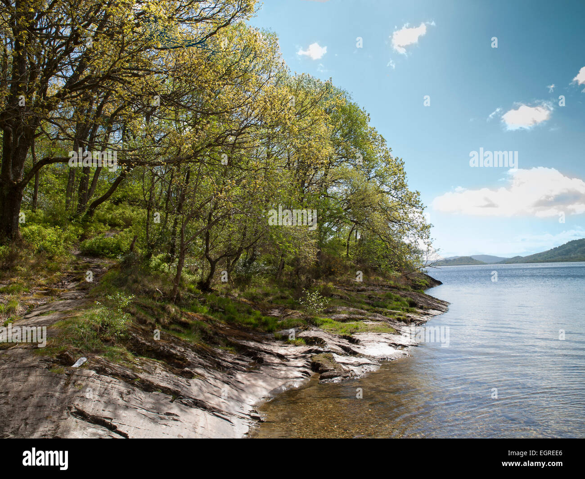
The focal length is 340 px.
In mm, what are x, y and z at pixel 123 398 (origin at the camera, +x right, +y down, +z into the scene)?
(-3404, 3201, 6895)

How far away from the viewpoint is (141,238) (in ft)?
59.5

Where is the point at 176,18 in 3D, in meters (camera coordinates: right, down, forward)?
(-3.70, -7.06, 10.95)

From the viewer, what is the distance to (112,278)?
13172mm

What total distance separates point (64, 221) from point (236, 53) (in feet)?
43.6

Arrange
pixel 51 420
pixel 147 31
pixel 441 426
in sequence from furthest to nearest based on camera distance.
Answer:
1. pixel 147 31
2. pixel 441 426
3. pixel 51 420

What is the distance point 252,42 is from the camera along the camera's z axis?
41.2ft

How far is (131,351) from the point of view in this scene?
9148mm

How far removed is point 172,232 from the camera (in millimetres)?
17703

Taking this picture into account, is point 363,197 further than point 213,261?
Yes

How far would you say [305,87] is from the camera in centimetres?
2788

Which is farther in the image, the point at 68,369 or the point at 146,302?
the point at 146,302

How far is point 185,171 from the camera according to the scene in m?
15.4

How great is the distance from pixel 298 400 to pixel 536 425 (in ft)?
20.2

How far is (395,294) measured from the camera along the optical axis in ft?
103

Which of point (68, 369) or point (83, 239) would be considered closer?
point (68, 369)

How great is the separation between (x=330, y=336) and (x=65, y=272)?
11.8 m

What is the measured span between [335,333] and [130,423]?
1202 cm

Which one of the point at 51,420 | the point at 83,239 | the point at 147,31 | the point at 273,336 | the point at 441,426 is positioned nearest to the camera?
the point at 51,420

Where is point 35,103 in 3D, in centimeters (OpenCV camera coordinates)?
(-827, -438, 1105)

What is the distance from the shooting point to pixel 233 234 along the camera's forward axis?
1864 cm

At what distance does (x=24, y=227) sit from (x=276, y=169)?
1155 centimetres

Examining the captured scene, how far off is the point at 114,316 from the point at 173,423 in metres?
4.00
